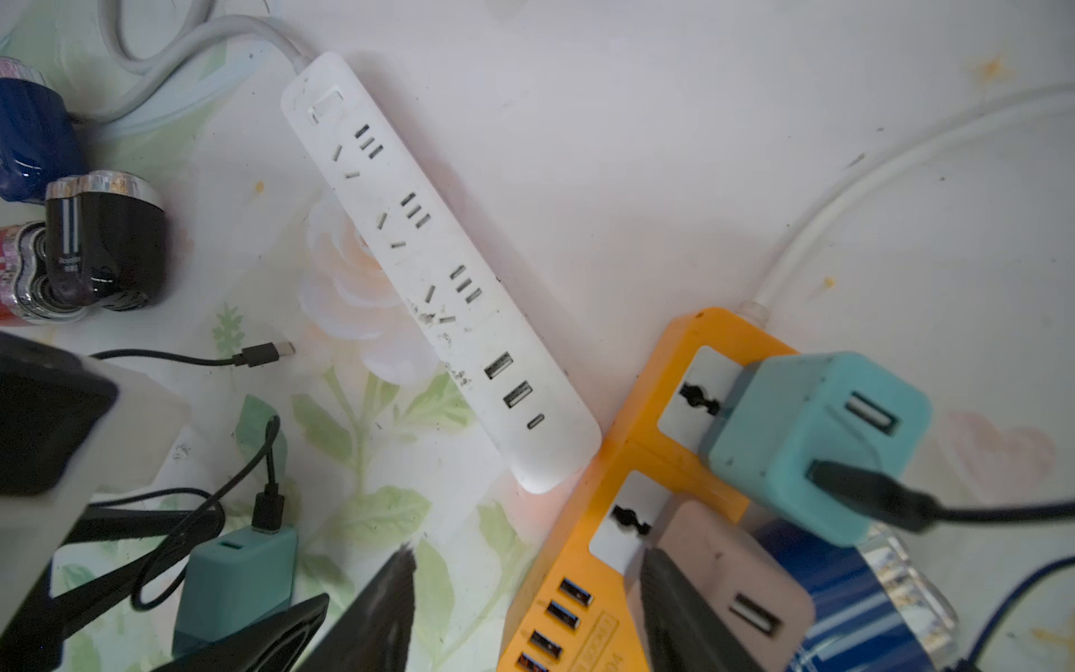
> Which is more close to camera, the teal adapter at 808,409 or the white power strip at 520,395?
teal adapter
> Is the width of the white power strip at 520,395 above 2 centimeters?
Yep
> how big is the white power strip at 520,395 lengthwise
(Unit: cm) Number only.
22.2
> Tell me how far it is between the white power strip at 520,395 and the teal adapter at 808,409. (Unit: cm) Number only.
9.7
